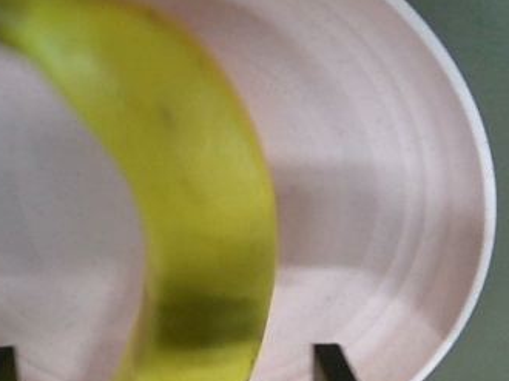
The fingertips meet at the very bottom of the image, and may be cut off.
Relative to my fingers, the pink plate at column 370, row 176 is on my right.
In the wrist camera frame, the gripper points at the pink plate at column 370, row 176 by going up.
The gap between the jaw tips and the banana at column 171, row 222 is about five centimetres.
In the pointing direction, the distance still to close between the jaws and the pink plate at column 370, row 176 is two centimetres.
